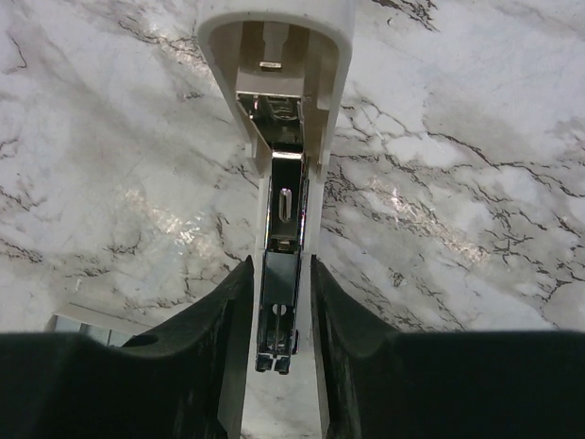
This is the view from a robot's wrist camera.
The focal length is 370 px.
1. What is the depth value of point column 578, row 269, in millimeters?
Estimated at 176 millimeters.
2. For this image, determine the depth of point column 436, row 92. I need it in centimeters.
The camera is 17 centimeters from point column 436, row 92.
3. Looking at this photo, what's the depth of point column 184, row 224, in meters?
I'd estimate 0.18 meters.
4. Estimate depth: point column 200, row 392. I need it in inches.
Approximately 3 inches.
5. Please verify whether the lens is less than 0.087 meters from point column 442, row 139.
no
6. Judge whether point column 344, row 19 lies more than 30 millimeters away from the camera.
yes
